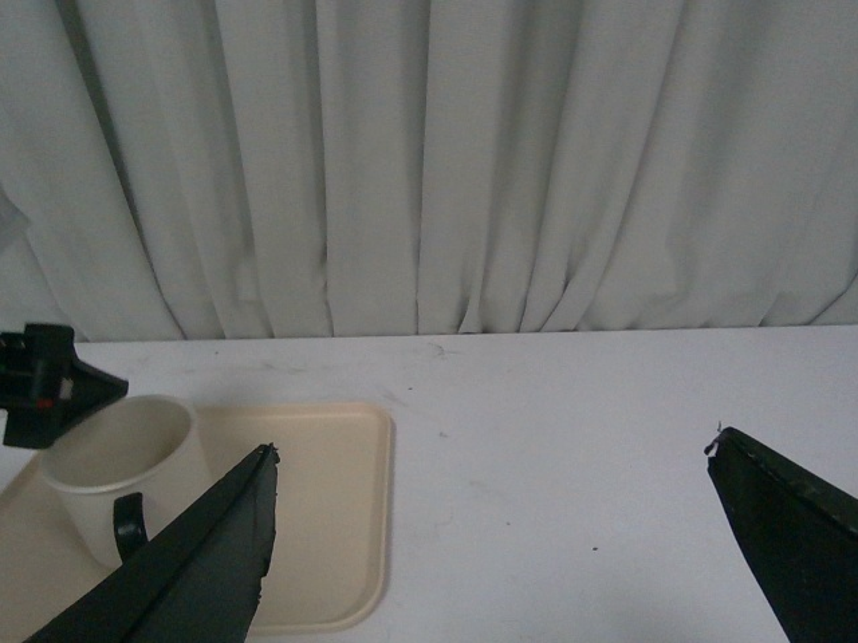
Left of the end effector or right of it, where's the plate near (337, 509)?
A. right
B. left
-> B
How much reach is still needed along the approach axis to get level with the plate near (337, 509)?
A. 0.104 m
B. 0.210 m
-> B
